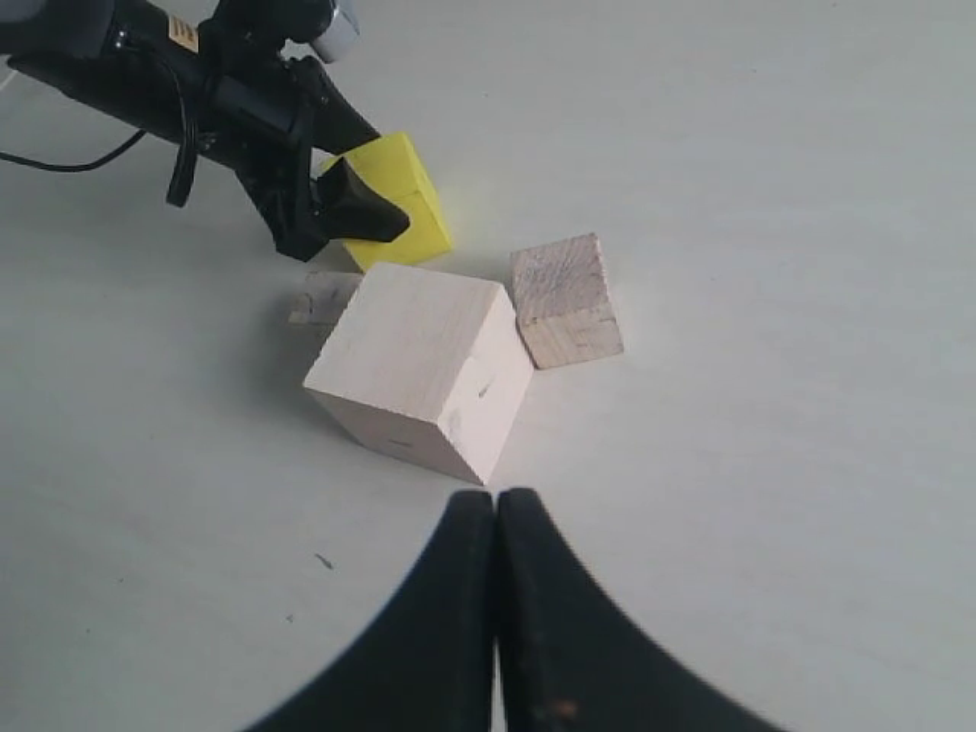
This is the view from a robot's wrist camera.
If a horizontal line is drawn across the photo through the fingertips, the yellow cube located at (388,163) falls above it.
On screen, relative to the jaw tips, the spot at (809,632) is lower.
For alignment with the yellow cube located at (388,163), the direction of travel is left.
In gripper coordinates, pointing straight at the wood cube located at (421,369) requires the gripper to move down.
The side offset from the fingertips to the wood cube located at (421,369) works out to 29 millimetres left.
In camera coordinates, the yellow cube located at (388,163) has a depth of 466 millimetres.
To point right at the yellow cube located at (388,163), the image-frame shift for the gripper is up.
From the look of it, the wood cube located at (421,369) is 359 millimetres from the camera.
